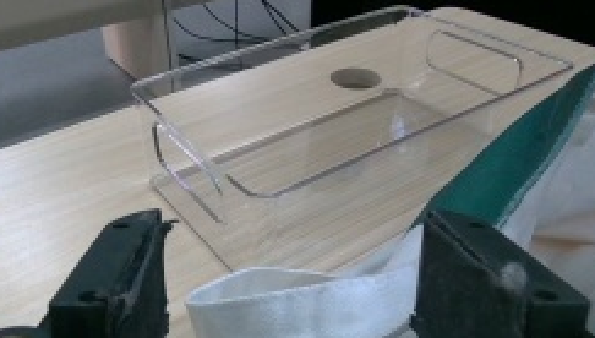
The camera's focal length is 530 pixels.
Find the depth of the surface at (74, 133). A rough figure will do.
44 cm.
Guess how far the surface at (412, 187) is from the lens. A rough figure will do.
39 cm.
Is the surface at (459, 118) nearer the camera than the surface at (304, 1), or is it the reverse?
The surface at (459, 118).
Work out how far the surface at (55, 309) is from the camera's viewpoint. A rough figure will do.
7 cm.
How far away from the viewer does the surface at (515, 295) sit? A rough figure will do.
7 cm.
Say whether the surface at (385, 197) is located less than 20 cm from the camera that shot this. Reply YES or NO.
NO.
